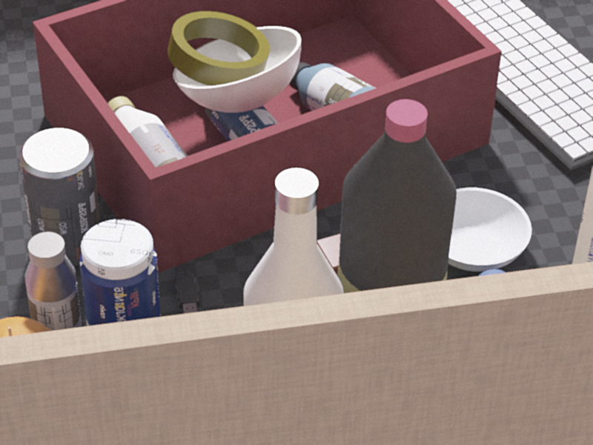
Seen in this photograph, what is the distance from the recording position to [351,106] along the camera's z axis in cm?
143.4

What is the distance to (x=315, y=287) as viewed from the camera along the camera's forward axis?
113.8 cm

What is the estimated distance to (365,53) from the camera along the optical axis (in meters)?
1.679

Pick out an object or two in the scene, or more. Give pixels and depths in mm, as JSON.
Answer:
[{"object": "bowl", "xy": [487, 231], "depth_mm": 1484}, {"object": "jar", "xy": [118, 274], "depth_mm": 1259}]

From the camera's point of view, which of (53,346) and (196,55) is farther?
(196,55)

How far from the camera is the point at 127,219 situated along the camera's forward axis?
57.51 inches

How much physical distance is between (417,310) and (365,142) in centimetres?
61.2

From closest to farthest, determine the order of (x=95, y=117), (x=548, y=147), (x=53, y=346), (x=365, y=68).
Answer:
(x=53, y=346) < (x=95, y=117) < (x=548, y=147) < (x=365, y=68)

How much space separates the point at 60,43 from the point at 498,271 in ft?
1.559

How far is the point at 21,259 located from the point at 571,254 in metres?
0.521

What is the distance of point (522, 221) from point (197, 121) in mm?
357

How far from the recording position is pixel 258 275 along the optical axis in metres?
1.151

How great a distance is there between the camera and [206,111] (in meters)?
1.568

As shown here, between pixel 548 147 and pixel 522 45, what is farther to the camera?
pixel 522 45

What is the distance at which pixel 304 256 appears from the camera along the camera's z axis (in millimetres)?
1123

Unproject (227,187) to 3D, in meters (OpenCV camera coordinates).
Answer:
(-0.063, -0.032, 1.416)

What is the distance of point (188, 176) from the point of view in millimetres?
1380

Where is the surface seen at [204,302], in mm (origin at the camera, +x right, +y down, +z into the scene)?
(-85, 73, 1416)
